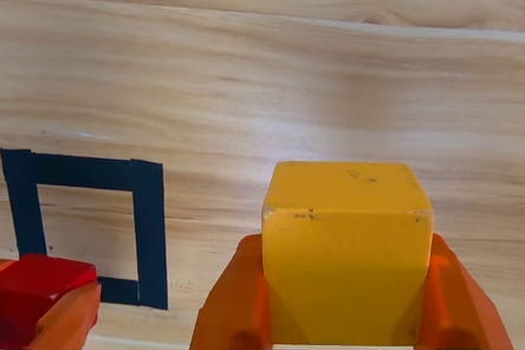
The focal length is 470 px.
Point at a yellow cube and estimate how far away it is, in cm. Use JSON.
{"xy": [347, 226], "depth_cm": 11.1}
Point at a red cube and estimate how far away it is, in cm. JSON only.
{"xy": [20, 293], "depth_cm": 23.3}
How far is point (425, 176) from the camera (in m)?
0.273
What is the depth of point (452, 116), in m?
0.260
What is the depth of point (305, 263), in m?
0.115
